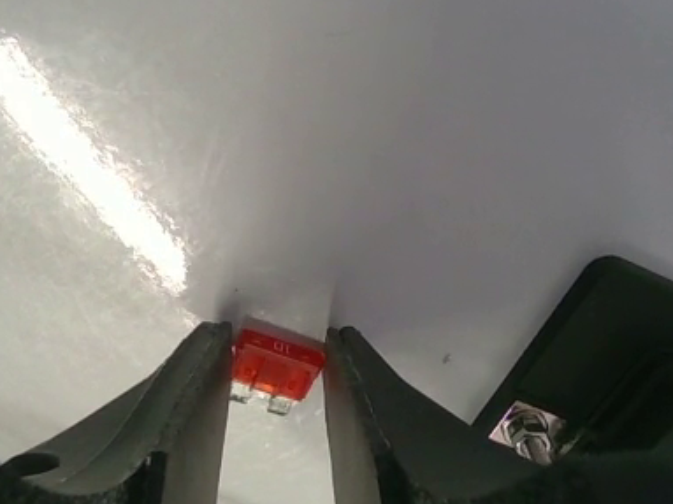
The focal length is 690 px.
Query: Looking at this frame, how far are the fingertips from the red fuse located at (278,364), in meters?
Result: It's 0.007 meters.
